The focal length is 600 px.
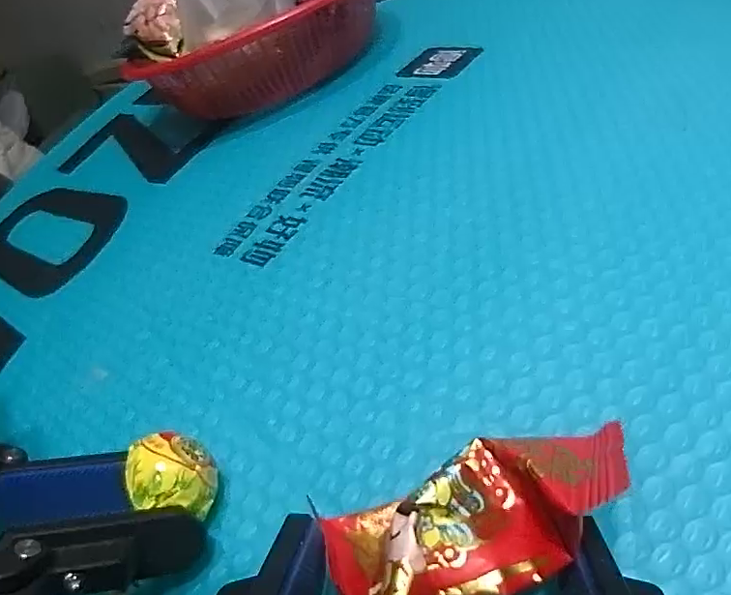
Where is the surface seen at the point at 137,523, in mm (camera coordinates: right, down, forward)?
(-57, 53, 131)

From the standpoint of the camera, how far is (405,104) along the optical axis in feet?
0.938

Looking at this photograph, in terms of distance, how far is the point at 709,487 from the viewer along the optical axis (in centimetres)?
11.2

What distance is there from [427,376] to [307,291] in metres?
0.064

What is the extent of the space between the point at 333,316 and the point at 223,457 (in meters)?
0.058

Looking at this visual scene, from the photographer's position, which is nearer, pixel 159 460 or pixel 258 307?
pixel 159 460

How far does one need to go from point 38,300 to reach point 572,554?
0.980 feet

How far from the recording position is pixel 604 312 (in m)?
0.157

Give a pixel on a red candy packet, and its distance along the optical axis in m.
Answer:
(464, 536), 0.101 m

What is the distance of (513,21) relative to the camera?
0.322 m

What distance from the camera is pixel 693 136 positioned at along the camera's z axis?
0.642 feet

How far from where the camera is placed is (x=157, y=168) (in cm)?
34.3

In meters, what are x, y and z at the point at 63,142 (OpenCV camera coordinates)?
(-0.264, -0.140, 0.461)

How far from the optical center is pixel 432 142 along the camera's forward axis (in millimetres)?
250

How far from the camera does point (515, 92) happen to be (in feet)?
0.851

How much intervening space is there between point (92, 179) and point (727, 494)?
15.91 inches

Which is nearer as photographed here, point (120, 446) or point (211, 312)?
point (120, 446)

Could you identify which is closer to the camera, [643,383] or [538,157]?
[643,383]
